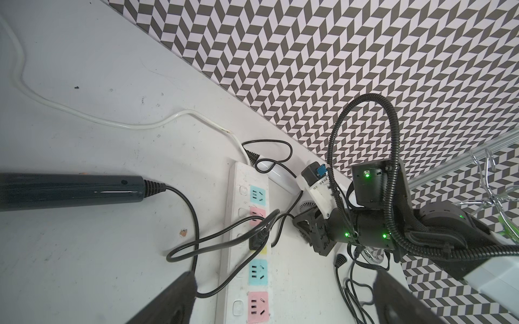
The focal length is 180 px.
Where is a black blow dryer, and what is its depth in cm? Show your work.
Position in the image: (70, 191)
Endpoints: (82, 174), (83, 205)
Size in pixels = √((83 - 82)² + (205 - 174)²) = 31 px
Actual size ≈ 3.3 cm
Distance = focal length × actual size / size in pixels = 180 × 3.3 / 31 = 19.2 cm
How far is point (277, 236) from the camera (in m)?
0.380
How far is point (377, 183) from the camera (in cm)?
25.3
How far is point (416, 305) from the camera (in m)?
0.068
